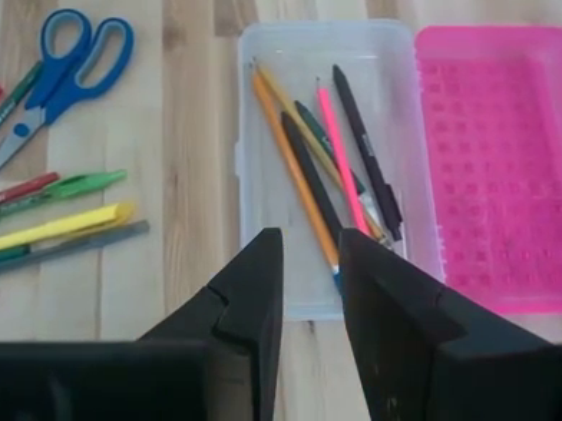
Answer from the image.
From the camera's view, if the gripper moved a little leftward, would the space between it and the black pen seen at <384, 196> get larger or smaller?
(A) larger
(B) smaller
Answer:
A
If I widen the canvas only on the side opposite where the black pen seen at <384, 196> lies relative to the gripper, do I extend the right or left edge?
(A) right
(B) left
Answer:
B
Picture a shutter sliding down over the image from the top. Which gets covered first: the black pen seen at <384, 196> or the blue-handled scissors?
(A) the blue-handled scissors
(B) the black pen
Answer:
A
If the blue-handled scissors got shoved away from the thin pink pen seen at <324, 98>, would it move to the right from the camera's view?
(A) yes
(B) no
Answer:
B
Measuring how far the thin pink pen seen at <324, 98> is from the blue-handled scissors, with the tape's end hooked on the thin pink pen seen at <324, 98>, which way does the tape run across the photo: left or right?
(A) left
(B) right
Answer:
A
